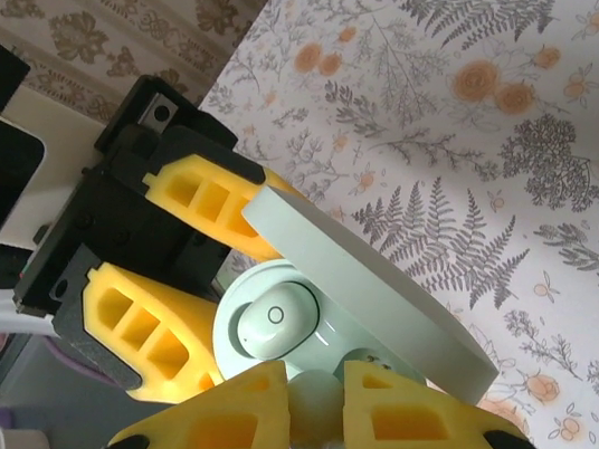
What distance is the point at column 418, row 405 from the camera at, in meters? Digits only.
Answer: 0.071
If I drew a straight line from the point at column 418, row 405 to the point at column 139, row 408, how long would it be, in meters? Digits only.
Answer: 0.543
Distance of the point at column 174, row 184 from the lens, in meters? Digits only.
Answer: 0.136
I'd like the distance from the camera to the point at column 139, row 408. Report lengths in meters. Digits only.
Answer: 0.532
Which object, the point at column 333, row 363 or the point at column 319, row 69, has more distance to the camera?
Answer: point at column 319, row 69
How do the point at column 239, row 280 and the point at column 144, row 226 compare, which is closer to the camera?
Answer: point at column 239, row 280
